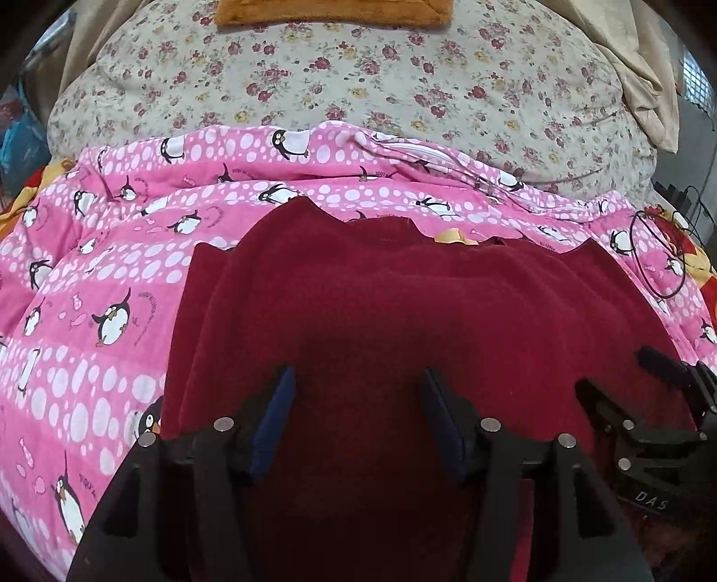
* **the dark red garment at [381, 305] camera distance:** 140 mm
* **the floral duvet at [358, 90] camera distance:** 322 mm
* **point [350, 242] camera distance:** 183 mm
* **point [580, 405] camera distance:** 106 mm
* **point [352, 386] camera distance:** 112 mm
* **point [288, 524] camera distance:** 71 mm
